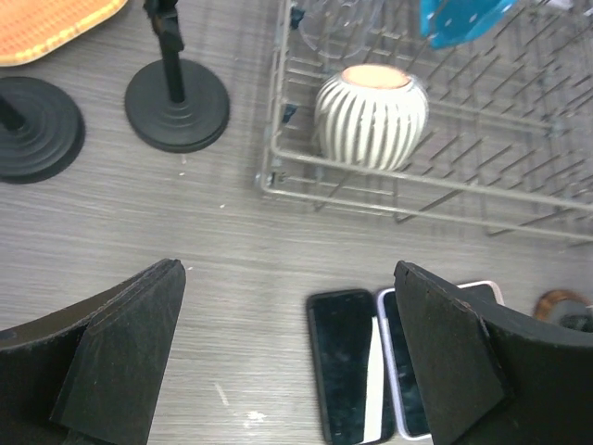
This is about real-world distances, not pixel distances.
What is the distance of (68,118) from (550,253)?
1.909ft

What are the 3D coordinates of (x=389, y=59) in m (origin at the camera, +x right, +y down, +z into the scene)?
(0.118, -0.211, 0.463)

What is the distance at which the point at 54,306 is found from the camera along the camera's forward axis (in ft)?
1.097

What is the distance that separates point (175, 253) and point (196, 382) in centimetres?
12.6

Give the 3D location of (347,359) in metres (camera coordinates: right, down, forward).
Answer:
(0.051, 0.136, 0.366)

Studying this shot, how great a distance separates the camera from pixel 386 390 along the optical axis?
36.6 cm

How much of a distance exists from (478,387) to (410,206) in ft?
1.213

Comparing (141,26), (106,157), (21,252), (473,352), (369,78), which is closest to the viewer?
(473,352)

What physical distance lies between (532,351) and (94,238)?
0.378m

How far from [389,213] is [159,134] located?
26.8cm

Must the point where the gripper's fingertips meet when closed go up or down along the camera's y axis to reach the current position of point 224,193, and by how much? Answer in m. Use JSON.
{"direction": "up", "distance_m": 0.052}

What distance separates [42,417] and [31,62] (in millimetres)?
447

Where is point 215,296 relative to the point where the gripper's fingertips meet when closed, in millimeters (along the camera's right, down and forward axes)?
(-79, 54, 216)

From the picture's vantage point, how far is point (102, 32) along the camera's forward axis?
1.342 feet

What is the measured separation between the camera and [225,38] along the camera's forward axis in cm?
44.1

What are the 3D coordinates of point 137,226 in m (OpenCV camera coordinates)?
(-0.162, 0.002, 0.367)

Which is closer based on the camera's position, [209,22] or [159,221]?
[159,221]

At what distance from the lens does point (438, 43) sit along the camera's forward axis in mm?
432

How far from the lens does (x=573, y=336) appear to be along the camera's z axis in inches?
2.88

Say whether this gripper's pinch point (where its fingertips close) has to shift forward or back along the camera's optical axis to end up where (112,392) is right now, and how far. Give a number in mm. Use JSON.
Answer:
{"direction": "back", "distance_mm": 59}

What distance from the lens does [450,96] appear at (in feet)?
1.591

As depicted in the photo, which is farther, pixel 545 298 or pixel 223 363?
pixel 545 298

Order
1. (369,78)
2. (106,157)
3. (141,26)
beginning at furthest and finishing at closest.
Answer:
1. (141,26)
2. (106,157)
3. (369,78)

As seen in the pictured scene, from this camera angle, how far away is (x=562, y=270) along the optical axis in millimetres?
458

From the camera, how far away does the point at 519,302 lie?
1.423 feet

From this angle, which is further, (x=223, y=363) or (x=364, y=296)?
(x=364, y=296)

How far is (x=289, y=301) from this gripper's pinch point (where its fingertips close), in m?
0.238
